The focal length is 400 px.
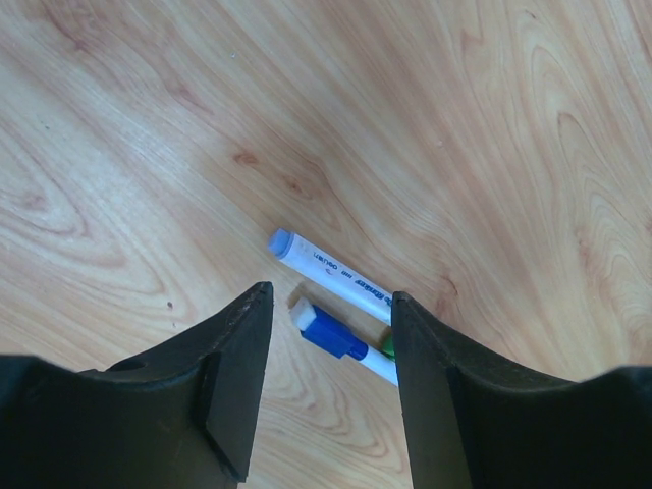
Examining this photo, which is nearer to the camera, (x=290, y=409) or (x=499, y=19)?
(x=499, y=19)

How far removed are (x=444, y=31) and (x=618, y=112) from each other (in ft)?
0.313

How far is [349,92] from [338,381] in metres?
0.134

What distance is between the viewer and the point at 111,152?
0.145 metres

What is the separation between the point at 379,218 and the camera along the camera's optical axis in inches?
6.88

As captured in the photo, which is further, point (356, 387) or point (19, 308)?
point (356, 387)

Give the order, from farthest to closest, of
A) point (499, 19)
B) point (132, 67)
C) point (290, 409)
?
point (290, 409), point (499, 19), point (132, 67)

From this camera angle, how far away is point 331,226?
0.171 meters

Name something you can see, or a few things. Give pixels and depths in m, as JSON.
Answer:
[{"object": "blue cap", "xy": [333, 335], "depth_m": 0.174}]

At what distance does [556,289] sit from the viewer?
0.682 ft

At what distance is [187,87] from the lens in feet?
0.469

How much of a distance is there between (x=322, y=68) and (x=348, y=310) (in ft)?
0.341

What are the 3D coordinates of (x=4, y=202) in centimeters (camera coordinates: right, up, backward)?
(-11.9, 1.7, -14.3)

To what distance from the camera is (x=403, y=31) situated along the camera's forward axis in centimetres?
15.2

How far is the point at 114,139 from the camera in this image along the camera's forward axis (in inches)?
5.65

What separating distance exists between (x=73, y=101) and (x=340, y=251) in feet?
0.375

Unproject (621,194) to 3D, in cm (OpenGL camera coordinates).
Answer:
(14.5, 2.7, -19.7)

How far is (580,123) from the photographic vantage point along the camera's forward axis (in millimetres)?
180
